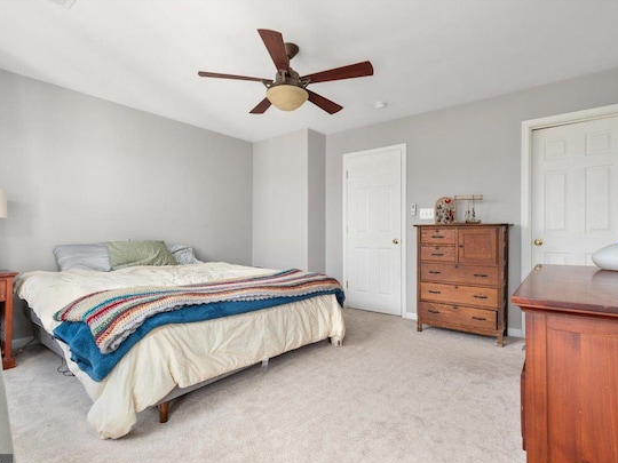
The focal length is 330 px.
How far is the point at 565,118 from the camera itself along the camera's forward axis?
315cm

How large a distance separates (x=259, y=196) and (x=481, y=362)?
3.66 m

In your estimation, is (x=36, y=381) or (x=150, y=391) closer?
(x=150, y=391)

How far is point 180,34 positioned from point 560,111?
11.2ft

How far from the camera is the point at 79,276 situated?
267cm

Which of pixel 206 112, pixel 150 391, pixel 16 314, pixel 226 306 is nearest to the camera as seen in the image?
pixel 150 391

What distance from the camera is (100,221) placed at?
11.5 feet

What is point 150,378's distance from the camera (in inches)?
64.8

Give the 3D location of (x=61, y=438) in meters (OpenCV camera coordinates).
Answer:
(-1.24, 1.04, 1.60)

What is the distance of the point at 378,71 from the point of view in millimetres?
2988

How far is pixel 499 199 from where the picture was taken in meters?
3.48

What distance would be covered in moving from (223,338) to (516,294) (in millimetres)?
1625

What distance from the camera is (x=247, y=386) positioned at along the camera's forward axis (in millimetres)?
2165

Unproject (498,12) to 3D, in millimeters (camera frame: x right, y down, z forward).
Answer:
(1239, -1439, 2219)

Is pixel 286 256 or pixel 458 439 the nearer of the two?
pixel 458 439

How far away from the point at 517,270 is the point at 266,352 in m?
2.67

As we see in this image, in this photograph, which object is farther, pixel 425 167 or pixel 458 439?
pixel 425 167

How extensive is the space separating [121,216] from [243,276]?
184cm

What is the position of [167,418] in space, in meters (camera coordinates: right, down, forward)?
(-0.78, 1.03, 1.77)

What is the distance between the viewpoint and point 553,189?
10.7ft

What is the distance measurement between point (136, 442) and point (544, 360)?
1767 mm

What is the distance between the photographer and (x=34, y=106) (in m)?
3.08

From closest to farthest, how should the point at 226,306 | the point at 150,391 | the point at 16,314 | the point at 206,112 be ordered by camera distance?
the point at 150,391, the point at 226,306, the point at 16,314, the point at 206,112
